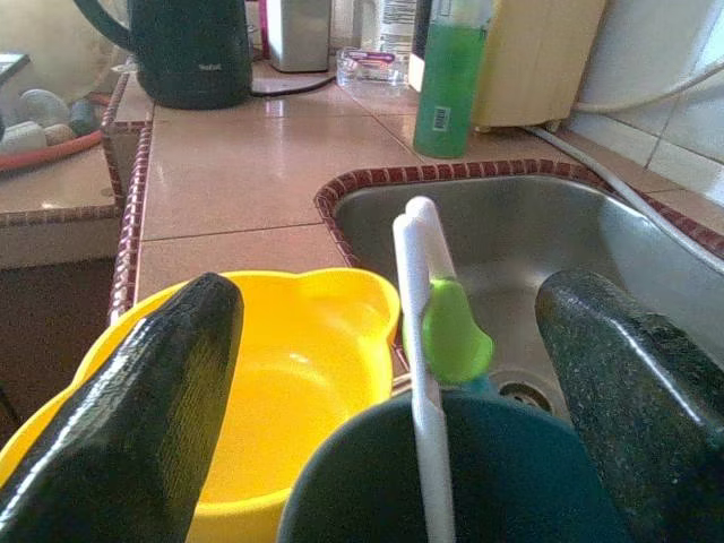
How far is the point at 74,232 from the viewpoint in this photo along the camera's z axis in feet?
1.892

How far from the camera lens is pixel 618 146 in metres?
0.558

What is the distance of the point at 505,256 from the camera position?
0.558 metres

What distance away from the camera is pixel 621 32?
53.1 cm

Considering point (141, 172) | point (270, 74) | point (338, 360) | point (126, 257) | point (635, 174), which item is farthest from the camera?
point (270, 74)

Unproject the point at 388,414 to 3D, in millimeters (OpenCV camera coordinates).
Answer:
(7, 40, 119)

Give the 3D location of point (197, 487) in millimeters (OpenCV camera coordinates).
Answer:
(-27, 37, 76)

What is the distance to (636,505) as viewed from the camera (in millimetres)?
70

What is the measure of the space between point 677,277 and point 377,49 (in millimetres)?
574

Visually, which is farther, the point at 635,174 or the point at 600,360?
the point at 635,174

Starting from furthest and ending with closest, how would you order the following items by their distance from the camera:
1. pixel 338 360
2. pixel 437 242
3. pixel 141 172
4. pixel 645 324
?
pixel 141 172
pixel 338 360
pixel 437 242
pixel 645 324

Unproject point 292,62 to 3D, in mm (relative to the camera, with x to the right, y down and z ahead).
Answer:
(-116, -343, 774)

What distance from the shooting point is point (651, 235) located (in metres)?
0.435

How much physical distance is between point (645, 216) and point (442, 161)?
0.684ft

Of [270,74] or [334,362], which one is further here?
[270,74]

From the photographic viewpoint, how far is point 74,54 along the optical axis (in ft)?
2.610

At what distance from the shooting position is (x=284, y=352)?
8.13 inches

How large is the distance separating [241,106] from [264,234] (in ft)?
1.125

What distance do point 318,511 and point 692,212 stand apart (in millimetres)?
490

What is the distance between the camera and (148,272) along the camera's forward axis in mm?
307

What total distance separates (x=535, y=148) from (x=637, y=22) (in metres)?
0.172

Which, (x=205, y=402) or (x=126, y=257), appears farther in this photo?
(x=126, y=257)

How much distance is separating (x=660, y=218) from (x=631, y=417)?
1.426ft
